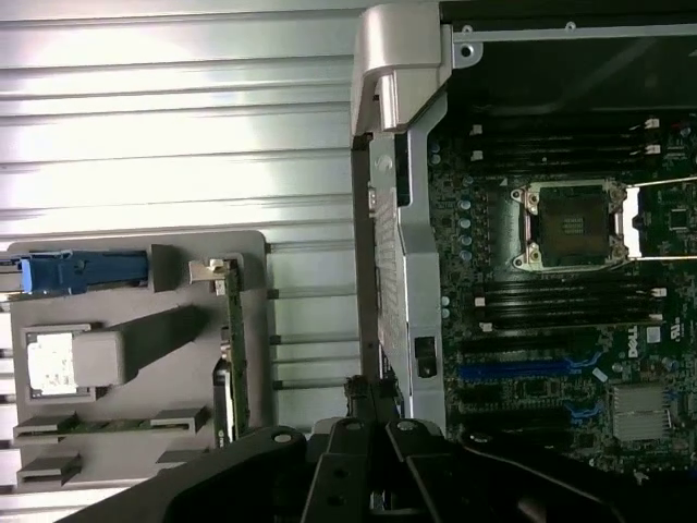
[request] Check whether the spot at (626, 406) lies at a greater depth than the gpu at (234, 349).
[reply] Yes.
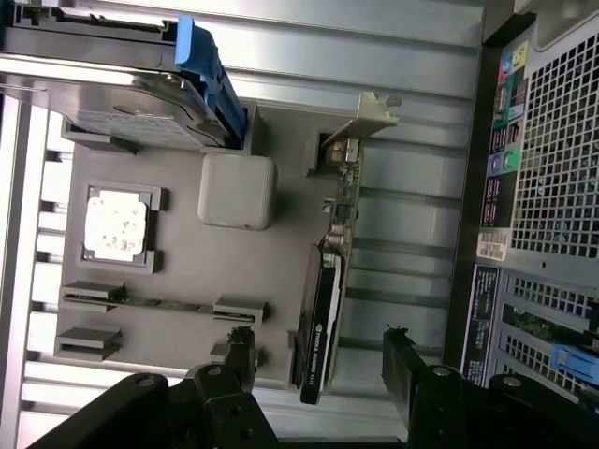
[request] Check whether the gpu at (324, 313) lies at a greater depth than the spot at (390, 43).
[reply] No.
